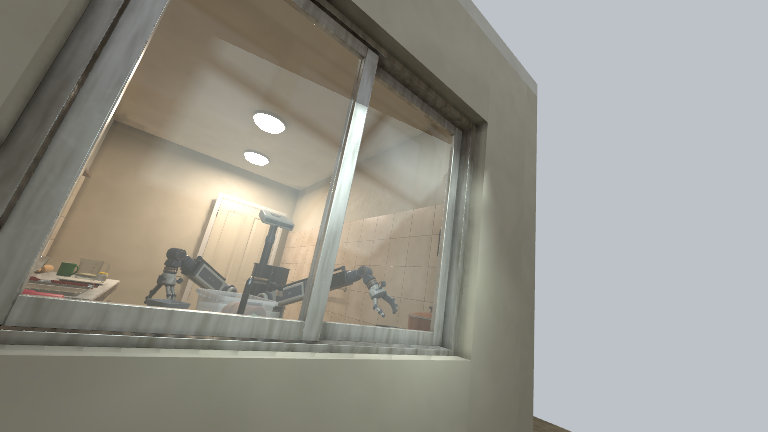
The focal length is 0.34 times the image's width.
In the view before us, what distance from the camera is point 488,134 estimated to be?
138.4 centimetres

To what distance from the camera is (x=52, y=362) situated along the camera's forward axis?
17.43 inches

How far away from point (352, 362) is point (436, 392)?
0.377 m

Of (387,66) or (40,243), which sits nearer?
(40,243)

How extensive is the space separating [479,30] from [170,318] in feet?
5.659

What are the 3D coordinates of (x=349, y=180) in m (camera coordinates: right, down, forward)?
(-0.113, -0.116, 0.925)

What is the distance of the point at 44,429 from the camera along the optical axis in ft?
1.411

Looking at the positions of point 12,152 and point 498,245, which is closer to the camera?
point 12,152

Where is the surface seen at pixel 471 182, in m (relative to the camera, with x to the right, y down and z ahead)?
(0.418, -0.160, 1.353)

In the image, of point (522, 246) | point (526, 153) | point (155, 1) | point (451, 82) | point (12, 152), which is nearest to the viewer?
point (12, 152)

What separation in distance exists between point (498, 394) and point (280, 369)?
969 millimetres

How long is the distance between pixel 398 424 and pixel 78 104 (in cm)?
108.9

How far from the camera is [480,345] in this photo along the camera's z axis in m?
1.141

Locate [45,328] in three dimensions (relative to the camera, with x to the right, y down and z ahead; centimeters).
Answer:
(-59.7, 19.8, 50.0)

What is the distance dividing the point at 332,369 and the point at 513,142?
4.639ft

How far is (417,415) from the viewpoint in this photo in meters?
0.892

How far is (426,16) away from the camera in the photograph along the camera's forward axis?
117.7 centimetres

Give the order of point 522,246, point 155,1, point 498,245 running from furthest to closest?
point 522,246 → point 498,245 → point 155,1

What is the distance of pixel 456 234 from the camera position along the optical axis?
4.202 ft

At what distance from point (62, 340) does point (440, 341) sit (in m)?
1.075

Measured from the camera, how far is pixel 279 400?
2.111 feet

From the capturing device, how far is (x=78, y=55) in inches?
21.59
